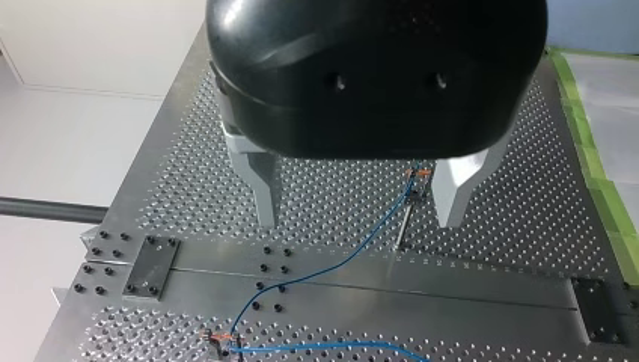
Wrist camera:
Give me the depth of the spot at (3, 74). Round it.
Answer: 2.0m
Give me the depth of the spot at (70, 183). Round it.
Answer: 1.6m
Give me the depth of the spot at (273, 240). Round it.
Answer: 0.7m
